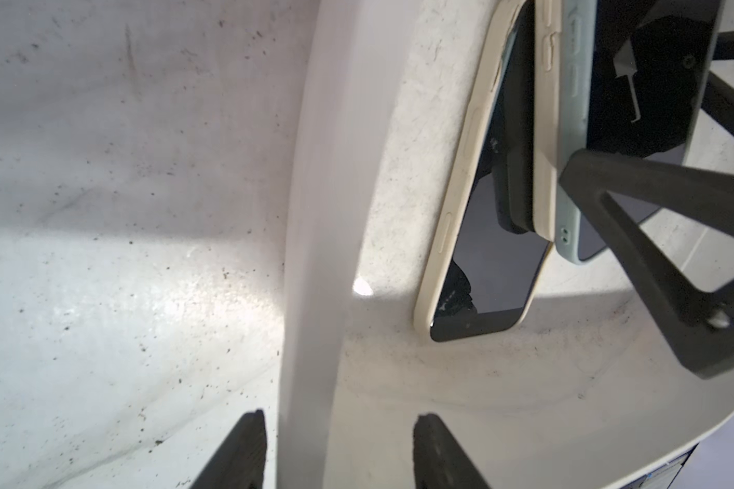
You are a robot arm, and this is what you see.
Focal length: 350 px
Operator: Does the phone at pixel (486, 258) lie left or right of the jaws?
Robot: Right
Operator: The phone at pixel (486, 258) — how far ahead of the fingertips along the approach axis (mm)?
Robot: 96 mm
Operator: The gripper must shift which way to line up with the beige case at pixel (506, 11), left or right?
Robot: Right
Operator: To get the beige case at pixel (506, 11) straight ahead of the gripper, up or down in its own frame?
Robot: Up
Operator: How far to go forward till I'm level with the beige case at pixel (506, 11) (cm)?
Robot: 9.4 cm
